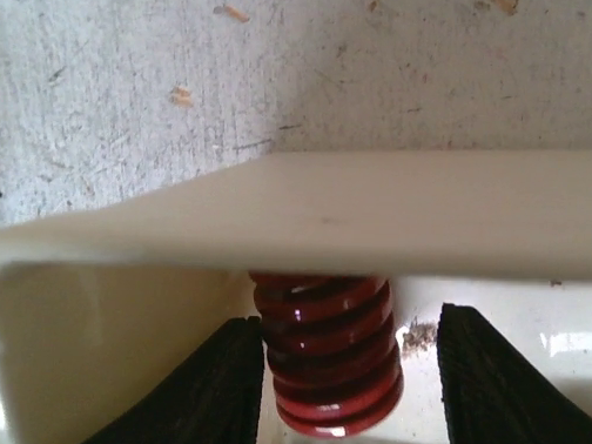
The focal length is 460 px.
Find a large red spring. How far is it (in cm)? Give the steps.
Position in the image: (333, 350)
Endpoints: (267, 358), (394, 341)
Size in pixels = sqrt((394 - 267)^2 + (358 - 341)^2) = 128 px
Actual size ≈ 2.5 cm
Depth = focal length * actual size / size in pixels = 460 * 2.5 / 128 = 9.0 cm
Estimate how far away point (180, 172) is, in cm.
11.5
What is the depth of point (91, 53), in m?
0.111
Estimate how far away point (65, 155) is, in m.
0.119
